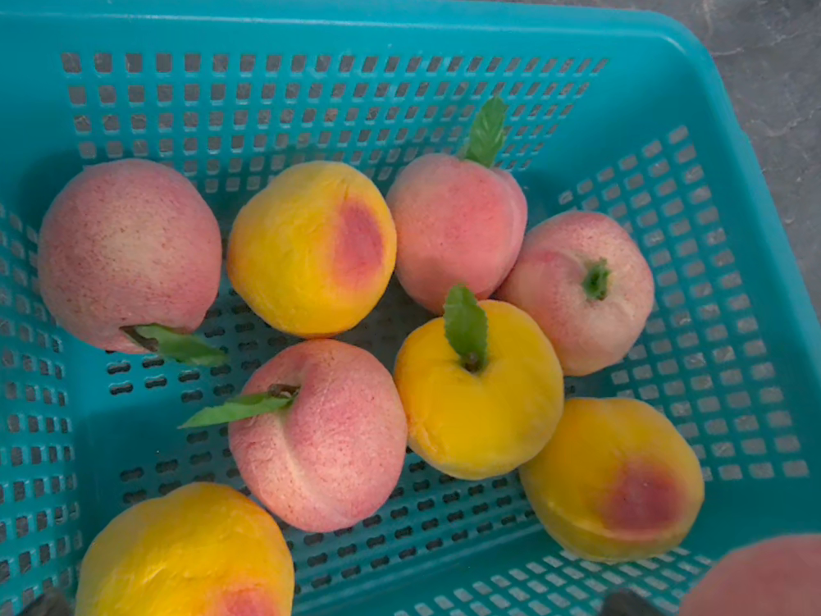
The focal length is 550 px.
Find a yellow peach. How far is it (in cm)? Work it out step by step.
Position in the image: (313, 239)
Edges: (254, 310), (377, 188)
Size in the image = sqrt((377 - 254)^2 + (310 - 188)^2) = 173 px
Actual size: about 7.1 cm
Depth = focal length * actual size / size in the image = 550 * 7.1 / 173 = 22.6 cm
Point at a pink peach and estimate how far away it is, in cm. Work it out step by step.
Position in the image: (133, 239)
Edges: (38, 255), (221, 255)
Size in the image = 221 - 38 = 183 px
Actual size: about 6.6 cm
Depth = focal length * actual size / size in the image = 550 * 6.6 / 183 = 19.8 cm
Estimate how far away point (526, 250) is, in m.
0.28
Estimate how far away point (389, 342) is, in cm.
29.8
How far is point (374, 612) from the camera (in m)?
0.25
